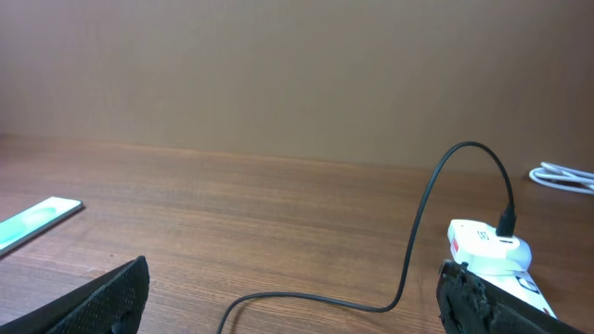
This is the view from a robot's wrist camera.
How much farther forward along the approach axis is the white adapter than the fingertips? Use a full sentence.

The along-axis distance from the fingertips to the white adapter works out to 165 millimetres.

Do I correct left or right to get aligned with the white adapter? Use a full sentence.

Relative to my fingers, the white adapter is on my right.

